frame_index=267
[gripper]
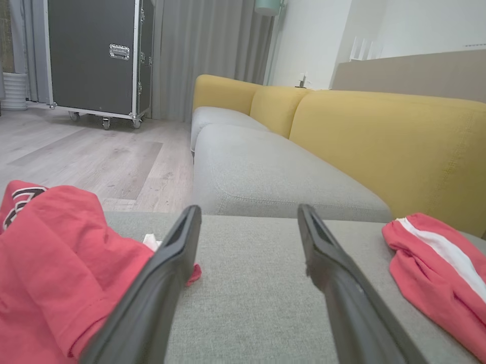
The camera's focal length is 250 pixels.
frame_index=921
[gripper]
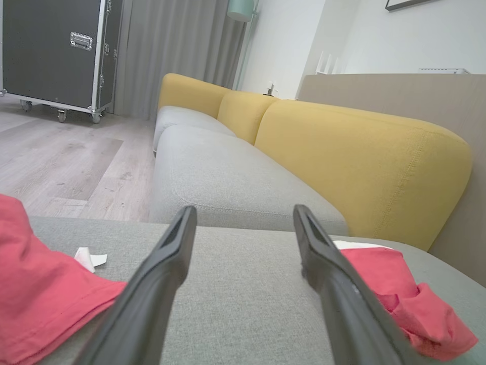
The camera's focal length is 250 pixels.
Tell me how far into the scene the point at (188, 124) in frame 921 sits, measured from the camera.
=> About 164 cm.
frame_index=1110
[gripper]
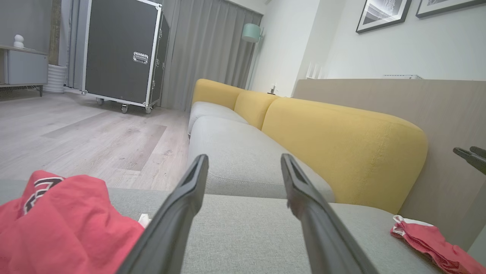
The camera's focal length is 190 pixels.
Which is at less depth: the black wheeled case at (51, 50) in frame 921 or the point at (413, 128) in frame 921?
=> The point at (413, 128) in frame 921.
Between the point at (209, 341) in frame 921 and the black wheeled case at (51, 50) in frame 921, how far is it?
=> About 256 cm.
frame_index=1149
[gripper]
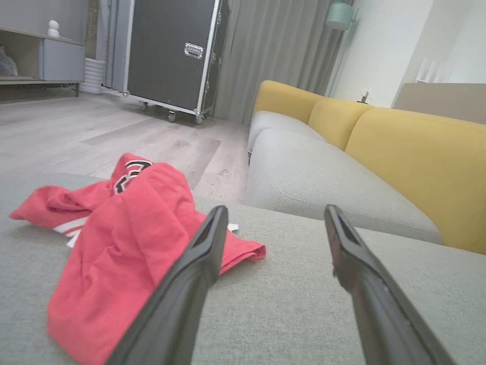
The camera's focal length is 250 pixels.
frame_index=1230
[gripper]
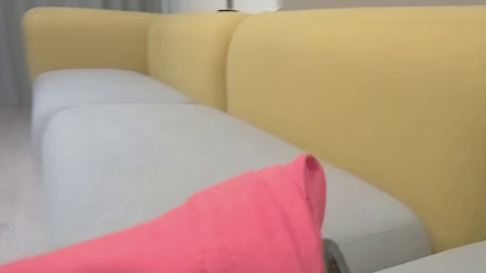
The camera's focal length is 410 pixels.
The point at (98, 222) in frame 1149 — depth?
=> About 24 cm.
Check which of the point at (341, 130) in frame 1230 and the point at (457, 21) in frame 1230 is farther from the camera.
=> The point at (341, 130) in frame 1230.
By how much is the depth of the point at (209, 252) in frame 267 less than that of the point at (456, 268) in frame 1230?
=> 11 cm.
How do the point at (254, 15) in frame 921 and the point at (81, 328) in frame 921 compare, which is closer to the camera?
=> The point at (81, 328) in frame 921.
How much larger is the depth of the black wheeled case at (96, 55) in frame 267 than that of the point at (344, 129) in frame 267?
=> About 102 cm.
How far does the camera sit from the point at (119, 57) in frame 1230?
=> About 256 cm.
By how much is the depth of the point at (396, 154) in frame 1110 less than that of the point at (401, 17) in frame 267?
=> 86 cm.
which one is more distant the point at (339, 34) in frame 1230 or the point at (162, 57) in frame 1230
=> The point at (162, 57) in frame 1230.
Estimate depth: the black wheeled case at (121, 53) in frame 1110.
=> About 203 cm.
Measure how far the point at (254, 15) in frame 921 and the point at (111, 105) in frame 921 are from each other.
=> About 206 cm.
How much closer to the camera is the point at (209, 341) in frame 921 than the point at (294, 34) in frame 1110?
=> 182 cm.
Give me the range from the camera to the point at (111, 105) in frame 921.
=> About 309 cm.
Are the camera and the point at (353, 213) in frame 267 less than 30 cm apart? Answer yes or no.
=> No.
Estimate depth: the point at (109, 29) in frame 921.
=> About 222 cm.
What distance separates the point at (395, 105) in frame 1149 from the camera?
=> About 169 cm.
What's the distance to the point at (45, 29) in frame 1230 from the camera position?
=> About 245 cm.
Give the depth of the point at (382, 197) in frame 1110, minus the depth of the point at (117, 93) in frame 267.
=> -151 cm.
